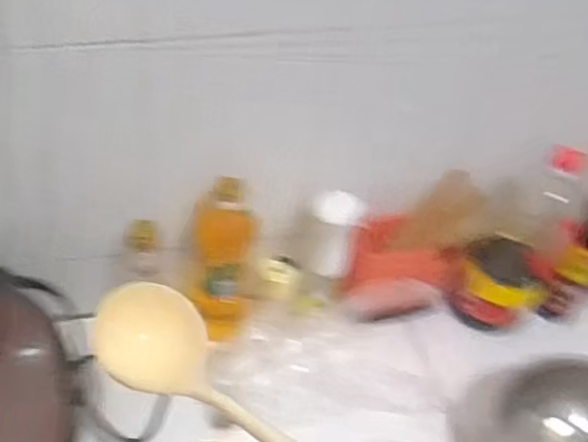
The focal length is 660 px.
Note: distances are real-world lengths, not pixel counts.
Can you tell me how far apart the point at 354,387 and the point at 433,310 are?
0.694 feet

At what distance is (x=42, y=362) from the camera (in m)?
0.630

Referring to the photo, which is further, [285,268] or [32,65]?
[285,268]

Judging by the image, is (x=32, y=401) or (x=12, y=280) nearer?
(x=32, y=401)

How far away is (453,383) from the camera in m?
0.960

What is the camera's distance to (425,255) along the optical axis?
960mm

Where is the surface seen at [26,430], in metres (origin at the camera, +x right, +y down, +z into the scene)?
(-0.256, 0.200, 0.589)

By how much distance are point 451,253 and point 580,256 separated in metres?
0.182

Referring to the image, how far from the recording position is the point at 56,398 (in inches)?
24.08

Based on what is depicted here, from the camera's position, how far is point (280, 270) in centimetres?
88.3

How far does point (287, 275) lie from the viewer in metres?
0.874

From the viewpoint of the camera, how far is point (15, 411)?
0.595 m

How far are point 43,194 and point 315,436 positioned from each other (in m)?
0.423

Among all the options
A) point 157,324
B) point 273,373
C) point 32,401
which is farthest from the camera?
point 273,373

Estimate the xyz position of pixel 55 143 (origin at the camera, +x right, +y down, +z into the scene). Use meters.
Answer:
(-0.263, -0.084, 0.714)

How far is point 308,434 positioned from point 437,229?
0.358m

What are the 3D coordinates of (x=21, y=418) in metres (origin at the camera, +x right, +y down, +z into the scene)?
(-0.262, 0.189, 0.593)

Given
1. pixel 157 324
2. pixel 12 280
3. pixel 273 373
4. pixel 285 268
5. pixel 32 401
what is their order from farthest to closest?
pixel 285 268, pixel 273 373, pixel 12 280, pixel 32 401, pixel 157 324

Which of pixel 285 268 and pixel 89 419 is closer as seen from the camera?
pixel 89 419

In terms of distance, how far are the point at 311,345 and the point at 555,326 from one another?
1.311ft

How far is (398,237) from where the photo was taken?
0.939 m

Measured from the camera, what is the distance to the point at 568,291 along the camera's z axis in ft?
3.272

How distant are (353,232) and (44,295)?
39.4 centimetres
